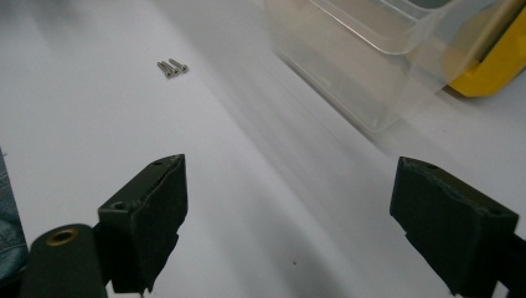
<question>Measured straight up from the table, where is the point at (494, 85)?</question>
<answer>0.9 in</answer>
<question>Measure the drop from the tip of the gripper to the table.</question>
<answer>2.4 in</answer>
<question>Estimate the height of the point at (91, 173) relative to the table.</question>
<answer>0.0 in</answer>
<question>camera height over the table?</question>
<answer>6.4 in</answer>
